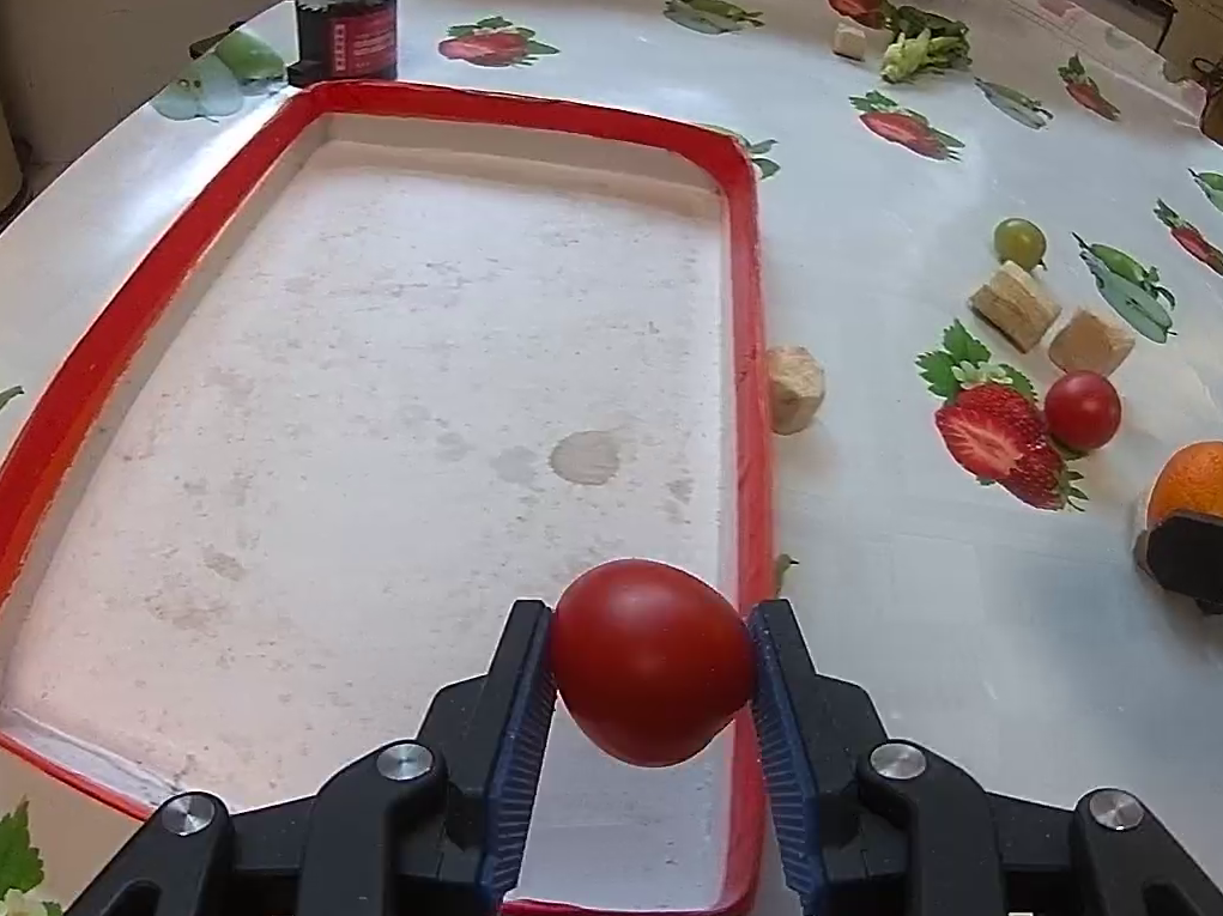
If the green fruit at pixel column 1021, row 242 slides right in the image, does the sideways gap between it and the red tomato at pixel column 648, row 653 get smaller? no
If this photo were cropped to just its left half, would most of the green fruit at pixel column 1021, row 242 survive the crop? no
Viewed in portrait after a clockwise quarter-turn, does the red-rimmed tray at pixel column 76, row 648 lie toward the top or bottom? top
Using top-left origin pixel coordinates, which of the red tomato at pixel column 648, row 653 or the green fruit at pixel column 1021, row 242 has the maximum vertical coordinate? the red tomato
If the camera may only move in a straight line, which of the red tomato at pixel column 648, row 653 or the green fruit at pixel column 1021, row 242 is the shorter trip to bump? the red tomato
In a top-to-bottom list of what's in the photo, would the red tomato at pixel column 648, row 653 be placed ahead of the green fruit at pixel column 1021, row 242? no
